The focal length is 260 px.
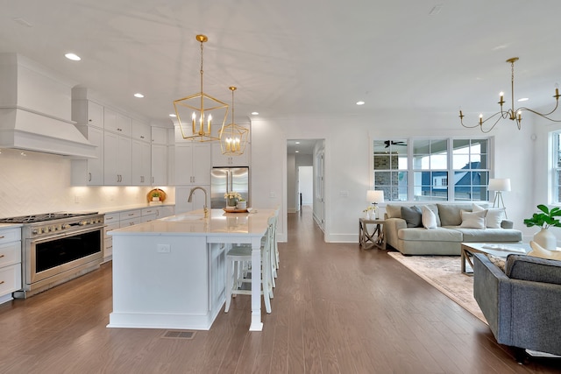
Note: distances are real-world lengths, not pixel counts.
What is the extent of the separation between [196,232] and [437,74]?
393 centimetres

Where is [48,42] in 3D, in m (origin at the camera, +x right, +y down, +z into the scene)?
(-2.52, -1.57, 2.84)

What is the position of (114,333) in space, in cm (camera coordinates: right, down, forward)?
(-146, 129, 230)

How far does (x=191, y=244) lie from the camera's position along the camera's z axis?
2379mm

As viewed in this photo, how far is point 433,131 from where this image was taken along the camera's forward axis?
5.89 m

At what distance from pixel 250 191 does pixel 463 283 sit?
13.8 ft

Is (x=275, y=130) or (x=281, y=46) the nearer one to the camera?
(x=281, y=46)

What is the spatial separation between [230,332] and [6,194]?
11.6ft

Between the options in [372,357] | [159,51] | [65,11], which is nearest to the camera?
[372,357]

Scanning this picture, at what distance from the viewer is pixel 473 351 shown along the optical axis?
6.73ft

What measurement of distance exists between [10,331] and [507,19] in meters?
5.48

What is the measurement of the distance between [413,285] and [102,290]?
400cm

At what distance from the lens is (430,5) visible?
2.31 m

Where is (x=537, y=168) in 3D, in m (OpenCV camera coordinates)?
(5.59, -0.40, 5.68)

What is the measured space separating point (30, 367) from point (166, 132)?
17.4 feet

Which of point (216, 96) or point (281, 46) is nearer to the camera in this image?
point (281, 46)

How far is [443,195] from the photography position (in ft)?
19.5

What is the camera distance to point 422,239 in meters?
4.72

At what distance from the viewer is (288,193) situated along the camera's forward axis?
1221 cm

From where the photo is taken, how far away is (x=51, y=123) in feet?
11.6

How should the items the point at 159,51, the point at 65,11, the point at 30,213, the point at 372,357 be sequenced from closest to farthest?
the point at 372,357 → the point at 65,11 → the point at 159,51 → the point at 30,213

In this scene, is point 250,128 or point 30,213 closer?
point 30,213

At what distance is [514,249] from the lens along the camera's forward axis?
132 inches
